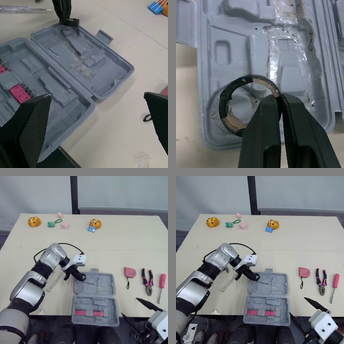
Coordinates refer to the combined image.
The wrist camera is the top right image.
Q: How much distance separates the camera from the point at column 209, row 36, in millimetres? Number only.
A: 137
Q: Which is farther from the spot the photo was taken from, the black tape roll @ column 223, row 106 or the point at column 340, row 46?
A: point at column 340, row 46
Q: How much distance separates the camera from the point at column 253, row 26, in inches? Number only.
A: 6.0
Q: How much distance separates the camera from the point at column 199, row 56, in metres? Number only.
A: 0.125
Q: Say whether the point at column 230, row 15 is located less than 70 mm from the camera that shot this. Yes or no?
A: No
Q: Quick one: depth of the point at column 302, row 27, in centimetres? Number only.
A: 16.6
